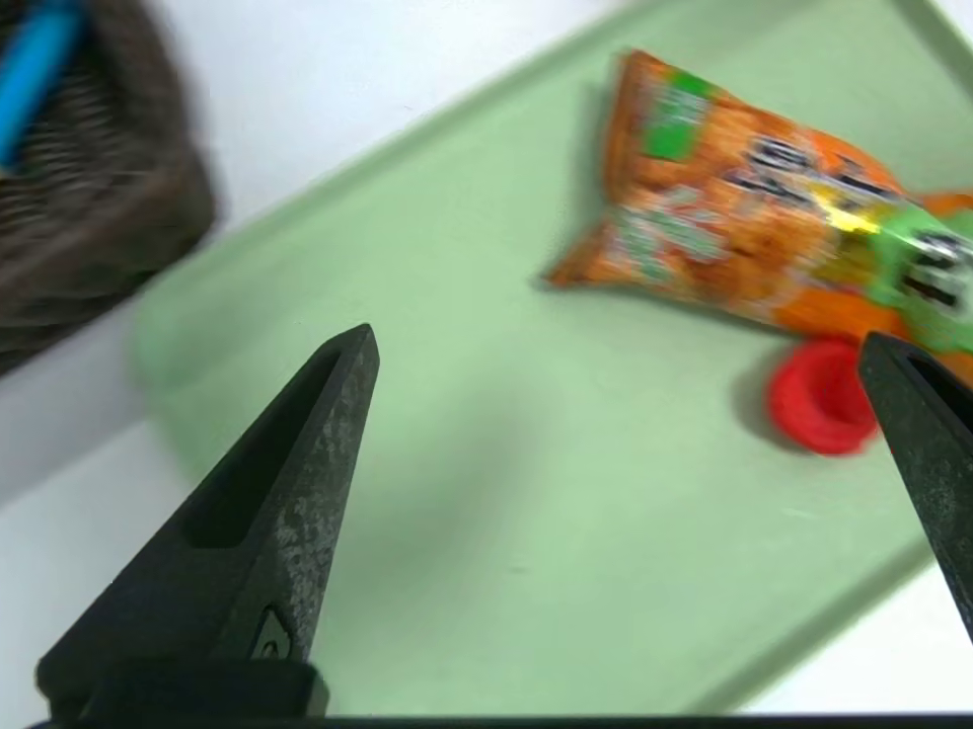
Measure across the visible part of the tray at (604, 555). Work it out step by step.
Real span ~ 26.9 cm
Edge pixels: (490, 86), (819, 644)
Span in pixels = sqrt((819 - 490)**2 + (644 - 86)**2) = 648 px
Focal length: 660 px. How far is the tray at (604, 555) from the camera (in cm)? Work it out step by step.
Distance = focal length * real span / span in pixels = 660 * 26.9 / 648 = 27.4 cm
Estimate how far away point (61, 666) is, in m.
0.060
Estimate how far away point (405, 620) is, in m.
0.255
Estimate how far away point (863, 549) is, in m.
0.261
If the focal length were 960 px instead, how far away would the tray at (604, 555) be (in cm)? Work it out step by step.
Distance = focal length * real span / span in pixels = 960 * 26.9 / 648 = 39.9 cm
